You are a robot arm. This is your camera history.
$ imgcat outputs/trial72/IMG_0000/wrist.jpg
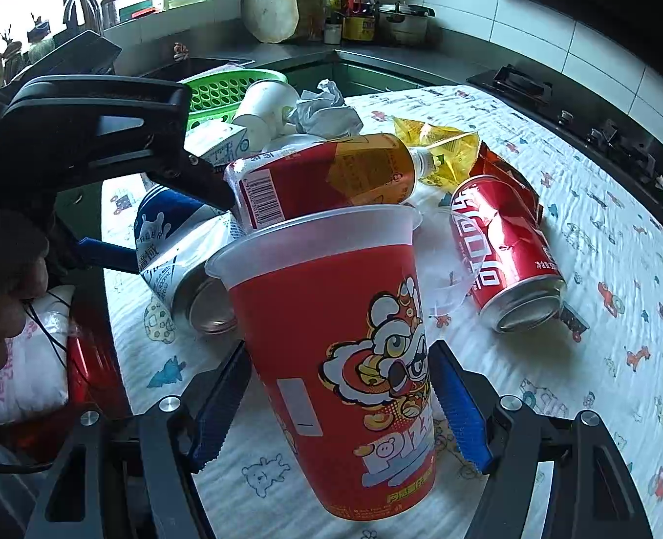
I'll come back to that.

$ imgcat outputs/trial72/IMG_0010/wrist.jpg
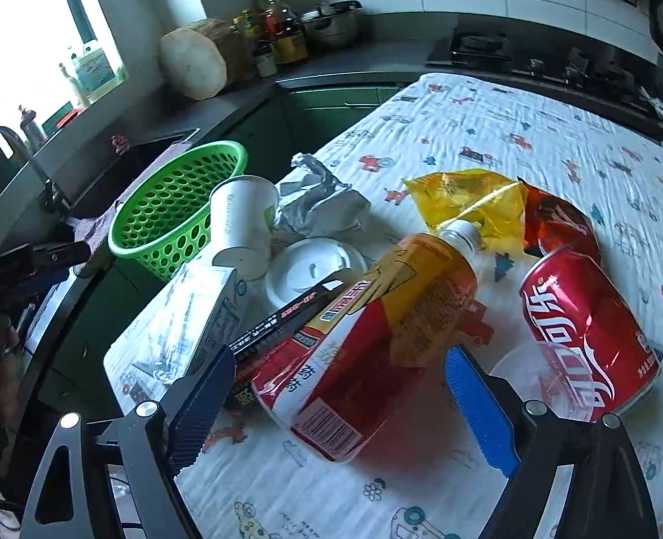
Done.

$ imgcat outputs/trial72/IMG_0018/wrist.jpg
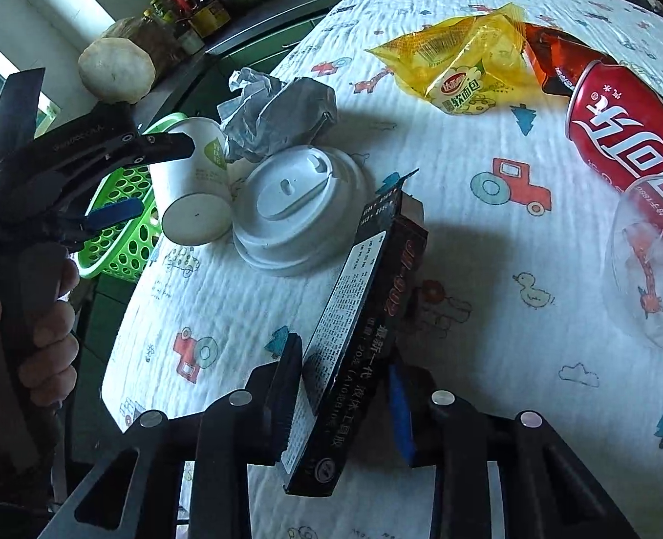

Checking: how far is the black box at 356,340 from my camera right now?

About 9.6 cm

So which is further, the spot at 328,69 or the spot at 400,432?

The spot at 328,69

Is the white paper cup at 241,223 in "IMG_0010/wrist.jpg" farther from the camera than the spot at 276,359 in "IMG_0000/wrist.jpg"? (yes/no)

Yes

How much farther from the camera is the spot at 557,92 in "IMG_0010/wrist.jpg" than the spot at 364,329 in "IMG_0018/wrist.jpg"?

37.5 cm

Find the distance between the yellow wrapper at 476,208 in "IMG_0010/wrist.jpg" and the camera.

About 21.5 cm

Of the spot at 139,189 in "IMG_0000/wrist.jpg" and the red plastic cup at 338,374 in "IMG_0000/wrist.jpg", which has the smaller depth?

The red plastic cup at 338,374 in "IMG_0000/wrist.jpg"

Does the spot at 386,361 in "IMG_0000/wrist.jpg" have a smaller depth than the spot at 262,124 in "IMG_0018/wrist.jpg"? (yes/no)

Yes

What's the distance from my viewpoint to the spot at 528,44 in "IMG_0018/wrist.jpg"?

About 11.1 cm

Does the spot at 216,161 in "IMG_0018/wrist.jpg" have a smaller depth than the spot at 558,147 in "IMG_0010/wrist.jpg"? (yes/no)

Yes

